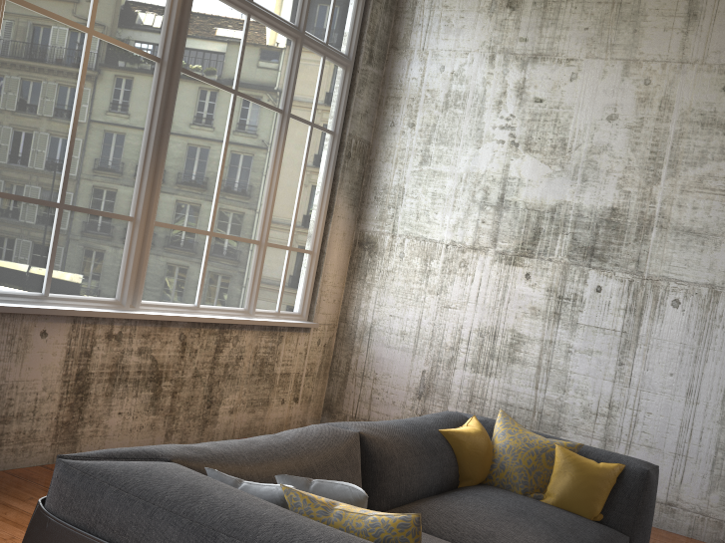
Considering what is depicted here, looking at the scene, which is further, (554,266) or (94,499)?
(554,266)

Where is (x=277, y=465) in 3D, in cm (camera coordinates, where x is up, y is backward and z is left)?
(-71, -321, 31)

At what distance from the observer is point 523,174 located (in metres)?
7.29

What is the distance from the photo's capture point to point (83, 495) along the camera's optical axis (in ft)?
8.54

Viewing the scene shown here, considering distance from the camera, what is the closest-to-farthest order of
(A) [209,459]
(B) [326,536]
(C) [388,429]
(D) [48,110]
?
(B) [326,536] < (A) [209,459] < (C) [388,429] < (D) [48,110]

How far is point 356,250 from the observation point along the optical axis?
26.4 ft

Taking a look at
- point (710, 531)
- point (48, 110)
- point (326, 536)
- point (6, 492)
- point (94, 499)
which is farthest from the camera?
point (710, 531)

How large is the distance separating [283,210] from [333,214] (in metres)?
0.64

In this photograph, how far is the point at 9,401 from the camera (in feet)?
16.9

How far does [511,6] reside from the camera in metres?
7.48

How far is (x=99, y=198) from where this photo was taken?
5.57 meters

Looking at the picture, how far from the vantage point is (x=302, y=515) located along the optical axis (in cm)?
258

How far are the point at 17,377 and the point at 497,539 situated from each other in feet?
9.97

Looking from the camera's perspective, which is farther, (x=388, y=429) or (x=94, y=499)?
(x=388, y=429)

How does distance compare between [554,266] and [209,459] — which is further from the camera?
[554,266]

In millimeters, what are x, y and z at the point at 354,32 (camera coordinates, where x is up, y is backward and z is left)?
(2037, -7639, 64)

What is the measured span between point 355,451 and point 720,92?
4486mm

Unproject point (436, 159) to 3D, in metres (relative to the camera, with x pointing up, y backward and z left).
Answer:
(0.97, -7.71, -0.64)

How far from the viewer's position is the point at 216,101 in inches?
250

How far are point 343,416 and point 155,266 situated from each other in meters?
2.63

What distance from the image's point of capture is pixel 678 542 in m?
6.19

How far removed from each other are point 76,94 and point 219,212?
5.01 ft

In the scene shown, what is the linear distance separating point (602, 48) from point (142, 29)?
3584 mm
